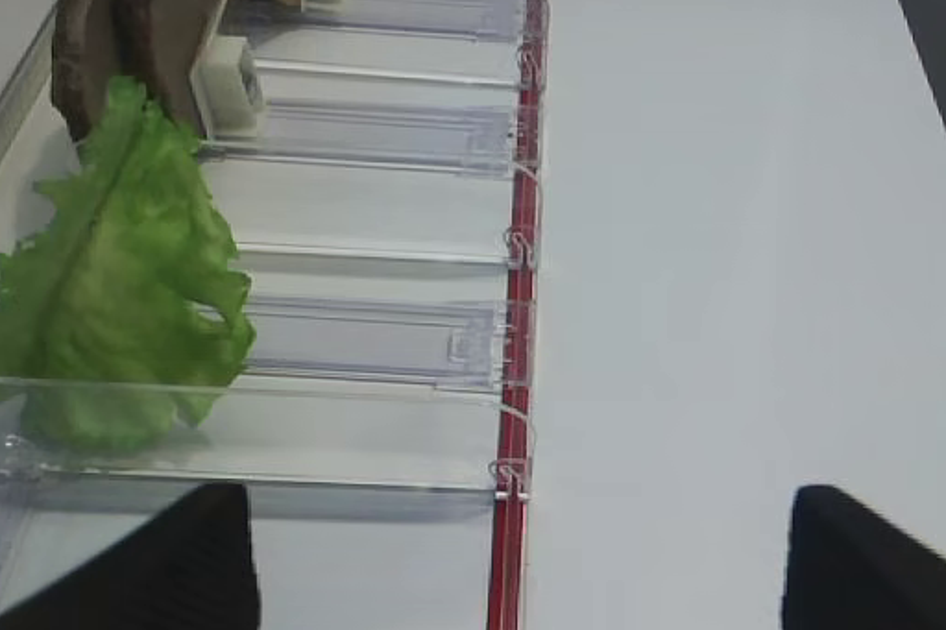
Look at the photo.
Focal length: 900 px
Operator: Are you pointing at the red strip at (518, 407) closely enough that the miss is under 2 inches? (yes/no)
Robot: no
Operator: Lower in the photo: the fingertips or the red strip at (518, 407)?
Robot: the fingertips
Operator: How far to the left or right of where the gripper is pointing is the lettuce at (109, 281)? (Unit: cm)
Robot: 13.0 centimeters left
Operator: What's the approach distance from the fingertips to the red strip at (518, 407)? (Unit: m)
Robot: approximately 0.198 meters
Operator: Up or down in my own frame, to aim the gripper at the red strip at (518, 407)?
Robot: down
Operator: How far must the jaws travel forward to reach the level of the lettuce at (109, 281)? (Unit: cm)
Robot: approximately 16.9 centimeters
